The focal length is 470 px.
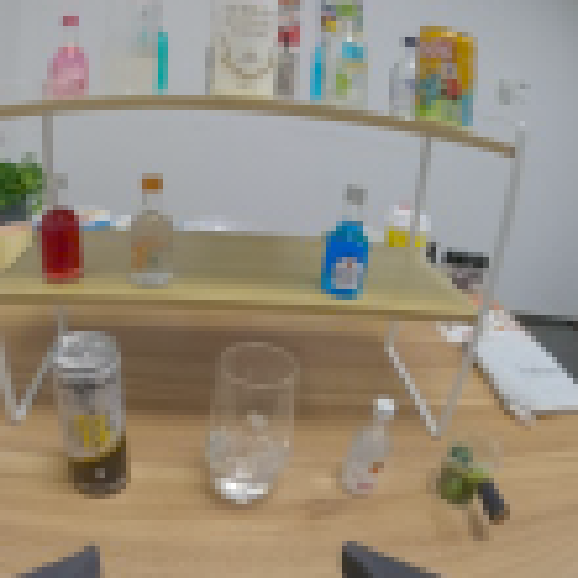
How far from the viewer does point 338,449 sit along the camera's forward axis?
1.519 feet

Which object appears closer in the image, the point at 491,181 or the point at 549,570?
the point at 549,570

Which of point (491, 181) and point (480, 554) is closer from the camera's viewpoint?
point (480, 554)

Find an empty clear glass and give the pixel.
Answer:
(249, 422)

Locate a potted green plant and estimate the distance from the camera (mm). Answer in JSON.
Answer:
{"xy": [18, 191], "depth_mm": 1328}

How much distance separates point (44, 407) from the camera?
1.469 feet

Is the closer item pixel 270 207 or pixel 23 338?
pixel 23 338

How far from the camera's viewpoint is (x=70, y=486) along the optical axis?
356mm

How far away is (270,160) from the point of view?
84.77 inches

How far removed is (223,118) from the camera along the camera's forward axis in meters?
2.04

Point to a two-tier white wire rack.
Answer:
(254, 281)

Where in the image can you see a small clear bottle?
[370, 449]

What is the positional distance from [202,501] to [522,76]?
2.67 m

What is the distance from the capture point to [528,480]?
1.444ft

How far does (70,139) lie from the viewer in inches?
76.78

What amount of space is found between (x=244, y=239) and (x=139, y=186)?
174.0 centimetres

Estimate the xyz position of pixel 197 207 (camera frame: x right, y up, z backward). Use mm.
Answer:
(-438, 405, -2194)

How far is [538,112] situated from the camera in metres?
2.22

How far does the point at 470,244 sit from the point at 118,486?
2485 millimetres

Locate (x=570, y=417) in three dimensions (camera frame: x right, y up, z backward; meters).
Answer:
(0.424, -0.172, -0.562)

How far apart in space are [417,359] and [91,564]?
0.61 metres
